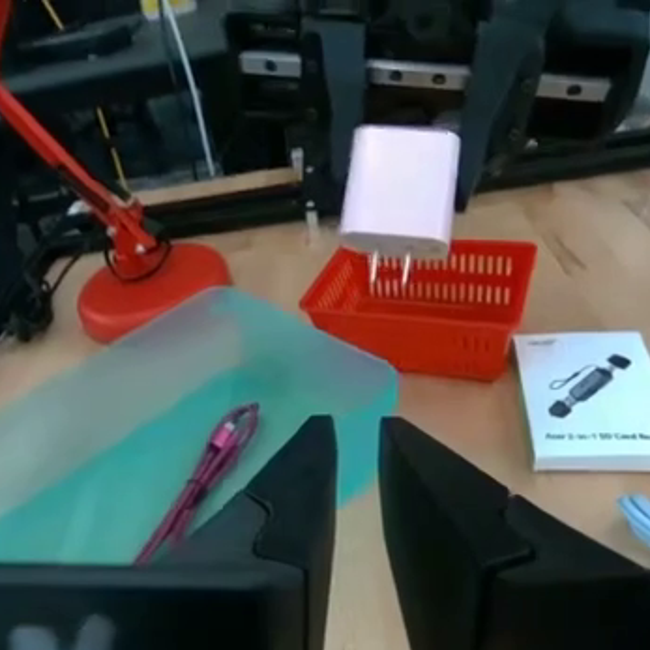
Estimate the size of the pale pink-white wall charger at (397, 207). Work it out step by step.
Physical size ≈ 4.8 cm
Endpoints: (392, 255), (407, 129)
Apparent size = √((407 - 392)² + (255 - 129)²) = 127 px
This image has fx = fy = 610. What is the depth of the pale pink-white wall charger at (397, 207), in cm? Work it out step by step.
Distance = focal length × physical size / apparent size = 610 × 4.8 / 127 = 23.1 cm
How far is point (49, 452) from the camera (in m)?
0.408
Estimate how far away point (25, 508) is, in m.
0.395
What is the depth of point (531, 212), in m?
0.624
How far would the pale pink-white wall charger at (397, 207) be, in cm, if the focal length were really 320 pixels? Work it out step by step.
Distance = focal length × physical size / apparent size = 320 × 4.8 / 127 = 12.1 cm
